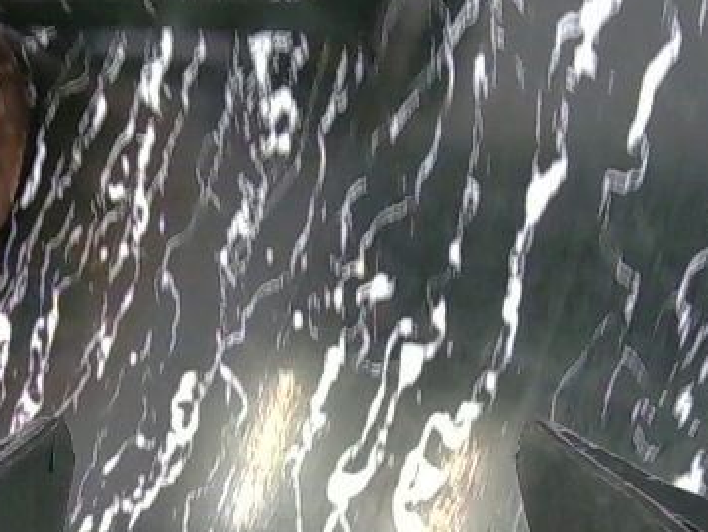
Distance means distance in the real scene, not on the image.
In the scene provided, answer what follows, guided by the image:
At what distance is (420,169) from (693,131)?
0.455 feet

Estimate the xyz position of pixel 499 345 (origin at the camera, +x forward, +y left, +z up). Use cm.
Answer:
(39.0, -7.2, -4.0)

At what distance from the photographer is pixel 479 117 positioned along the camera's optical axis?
431 millimetres

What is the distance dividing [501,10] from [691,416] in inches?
9.38

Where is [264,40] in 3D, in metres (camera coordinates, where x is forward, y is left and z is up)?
(0.533, 0.061, 0.151)

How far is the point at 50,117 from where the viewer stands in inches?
25.29

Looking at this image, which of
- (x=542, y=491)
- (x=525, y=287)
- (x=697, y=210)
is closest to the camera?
(x=542, y=491)

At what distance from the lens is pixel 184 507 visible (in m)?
0.46

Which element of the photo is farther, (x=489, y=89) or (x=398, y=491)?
(x=489, y=89)

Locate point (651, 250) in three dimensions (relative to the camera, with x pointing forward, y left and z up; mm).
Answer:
(366, -136, 7)

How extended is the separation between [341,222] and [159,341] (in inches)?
6.00

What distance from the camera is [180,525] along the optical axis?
46.1 centimetres

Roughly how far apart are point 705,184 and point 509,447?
14.9 centimetres

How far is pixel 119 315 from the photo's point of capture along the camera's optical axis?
538mm

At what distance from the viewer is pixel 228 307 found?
0.49m

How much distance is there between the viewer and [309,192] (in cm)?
47.9

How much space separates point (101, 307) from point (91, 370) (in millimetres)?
46

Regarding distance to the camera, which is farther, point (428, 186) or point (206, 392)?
point (206, 392)

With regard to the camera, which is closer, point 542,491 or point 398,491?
point 542,491

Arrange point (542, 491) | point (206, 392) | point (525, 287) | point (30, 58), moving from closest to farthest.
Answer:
1. point (542, 491)
2. point (525, 287)
3. point (206, 392)
4. point (30, 58)

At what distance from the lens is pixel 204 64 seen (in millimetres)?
558

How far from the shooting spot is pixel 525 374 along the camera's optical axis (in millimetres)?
379

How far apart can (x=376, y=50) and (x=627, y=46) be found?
0.482ft
